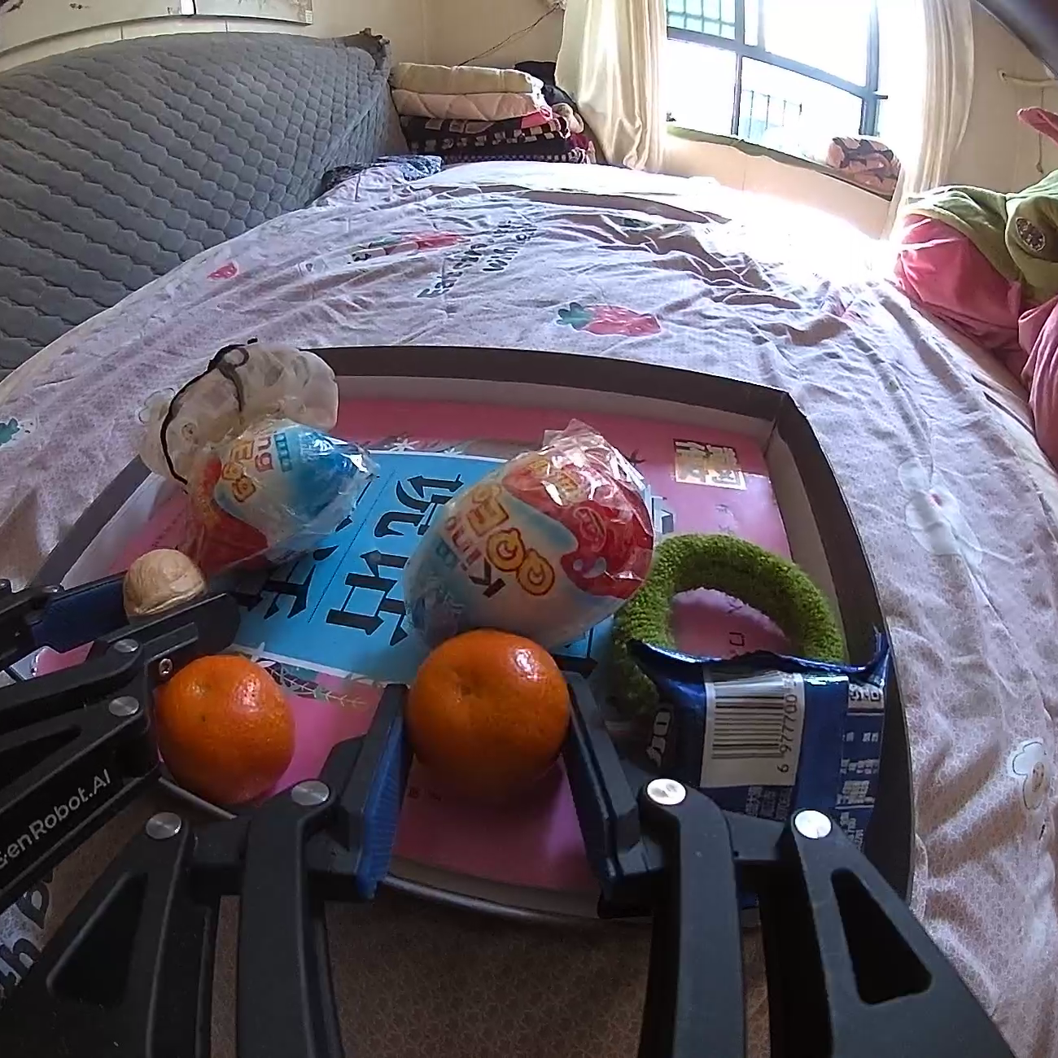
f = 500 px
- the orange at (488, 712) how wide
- roughly 3.5 cm
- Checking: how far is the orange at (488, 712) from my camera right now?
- That's 9.8 cm.
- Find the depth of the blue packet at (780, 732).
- About 8.4 cm from the camera.
